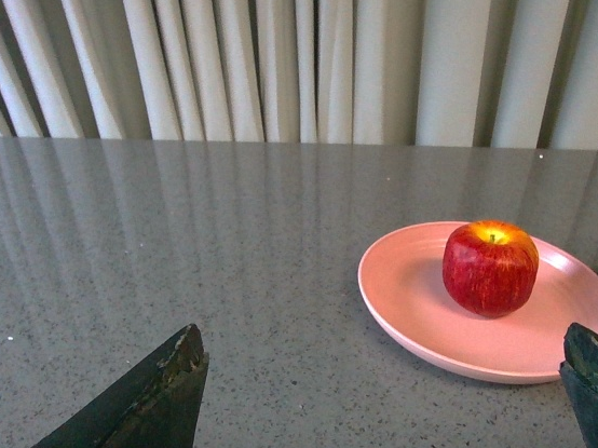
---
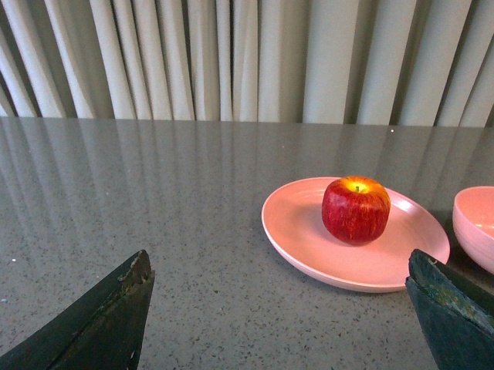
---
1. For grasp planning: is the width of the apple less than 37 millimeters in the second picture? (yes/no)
No
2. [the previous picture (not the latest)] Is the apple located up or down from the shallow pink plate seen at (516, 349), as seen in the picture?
Up
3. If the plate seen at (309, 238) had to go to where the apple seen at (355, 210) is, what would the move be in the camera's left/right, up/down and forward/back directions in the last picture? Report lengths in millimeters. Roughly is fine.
35 millimeters to the right, then 35 millimeters up, then 48 millimeters back
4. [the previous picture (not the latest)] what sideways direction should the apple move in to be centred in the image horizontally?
Left
